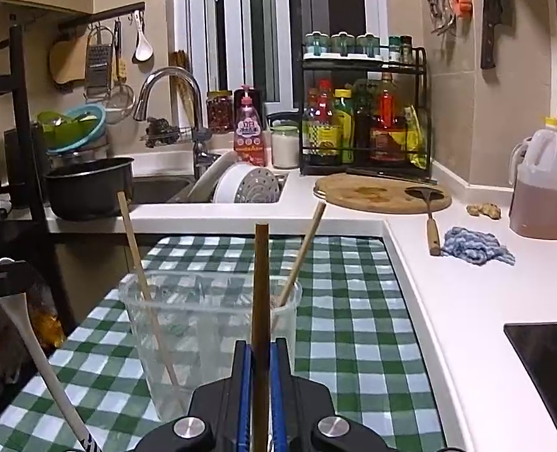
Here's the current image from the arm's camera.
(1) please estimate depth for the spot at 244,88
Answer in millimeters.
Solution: 1223 millimeters from the camera.
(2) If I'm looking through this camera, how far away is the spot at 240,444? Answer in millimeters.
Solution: About 74 millimeters from the camera.
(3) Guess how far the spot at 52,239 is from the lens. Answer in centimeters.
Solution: Roughly 87.9 centimeters from the viewpoint.
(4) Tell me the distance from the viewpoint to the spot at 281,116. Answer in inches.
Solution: The camera is 52.1 inches from the spot at 281,116.
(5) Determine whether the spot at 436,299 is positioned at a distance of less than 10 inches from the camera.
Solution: no
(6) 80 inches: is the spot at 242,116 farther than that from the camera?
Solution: no
